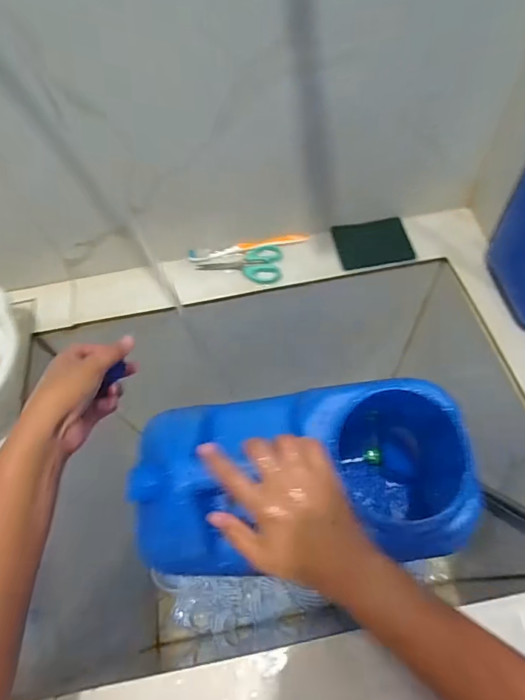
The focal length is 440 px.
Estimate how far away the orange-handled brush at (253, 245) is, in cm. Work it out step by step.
Opposite edges: (188, 260), (309, 238)
Physical span parallel to the image plane ≈ 17.8 cm
Apparent span = √((309 − 188)² + (260 − 238)²) = 123 px
Depth = focal length × physical span / apparent span = 440 × 17.8 / 123 = 63.7 cm
